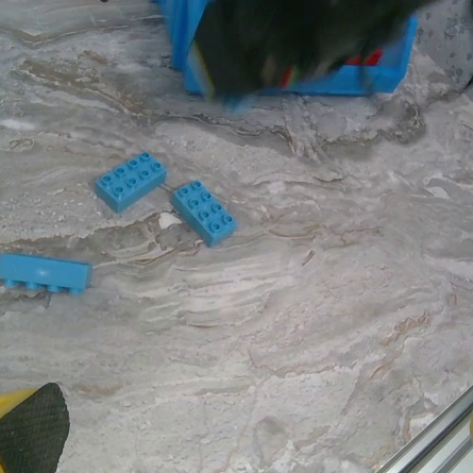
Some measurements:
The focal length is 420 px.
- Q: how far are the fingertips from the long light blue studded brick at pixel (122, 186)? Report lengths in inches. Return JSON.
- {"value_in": 13.3}
